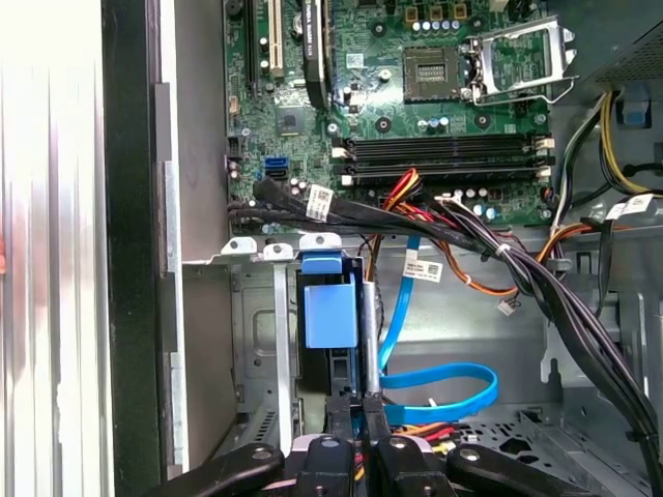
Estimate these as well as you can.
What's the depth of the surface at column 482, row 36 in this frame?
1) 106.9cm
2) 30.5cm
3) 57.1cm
2)
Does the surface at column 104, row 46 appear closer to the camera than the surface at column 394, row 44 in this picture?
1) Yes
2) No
1)
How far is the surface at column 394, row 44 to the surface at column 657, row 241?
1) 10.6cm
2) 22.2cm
2)
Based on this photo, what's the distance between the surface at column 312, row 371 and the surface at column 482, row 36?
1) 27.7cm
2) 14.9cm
1)
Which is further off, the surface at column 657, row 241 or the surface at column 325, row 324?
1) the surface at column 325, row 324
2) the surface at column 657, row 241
2)
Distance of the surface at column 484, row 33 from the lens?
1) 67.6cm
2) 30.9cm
2)
